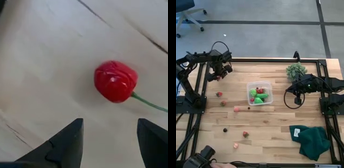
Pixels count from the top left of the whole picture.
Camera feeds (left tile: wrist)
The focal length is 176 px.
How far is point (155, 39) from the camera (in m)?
0.101
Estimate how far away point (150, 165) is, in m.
0.086
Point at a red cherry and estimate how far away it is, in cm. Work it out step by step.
Pixel: (116, 81)
Opposite edges: (94, 71), (133, 90)
Span in the image = √((133 - 94)² + (90 - 71)²) = 43 px
Physical span ≈ 2.5 cm
Depth = focal length · physical span / span in the image = 176 · 2.5 / 43 = 10.2 cm
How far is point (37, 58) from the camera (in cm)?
12.1
